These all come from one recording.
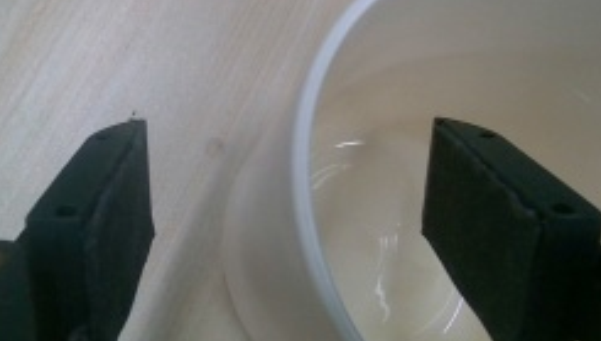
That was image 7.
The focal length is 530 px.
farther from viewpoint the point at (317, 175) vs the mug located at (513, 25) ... The point at (317, 175)
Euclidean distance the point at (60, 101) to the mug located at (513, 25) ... 124 mm
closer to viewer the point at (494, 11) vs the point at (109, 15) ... The point at (494, 11)
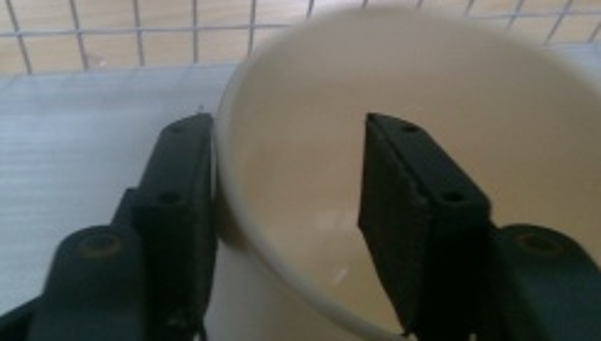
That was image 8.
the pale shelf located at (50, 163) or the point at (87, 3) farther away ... The point at (87, 3)
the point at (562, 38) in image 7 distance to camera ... 108 mm
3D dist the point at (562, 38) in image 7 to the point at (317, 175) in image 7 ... 81 mm
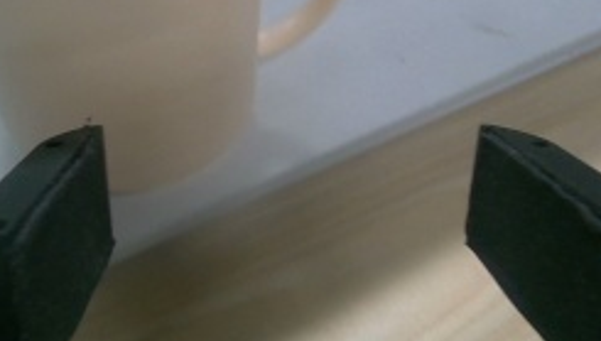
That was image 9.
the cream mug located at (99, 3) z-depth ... 107 mm
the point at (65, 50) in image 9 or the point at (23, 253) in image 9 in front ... The point at (23, 253) in image 9
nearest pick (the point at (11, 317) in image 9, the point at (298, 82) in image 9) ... The point at (11, 317) in image 9
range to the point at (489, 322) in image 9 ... 178 mm
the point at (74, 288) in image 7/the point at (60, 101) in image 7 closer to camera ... The point at (74, 288) in image 7
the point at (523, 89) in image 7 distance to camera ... 129 mm
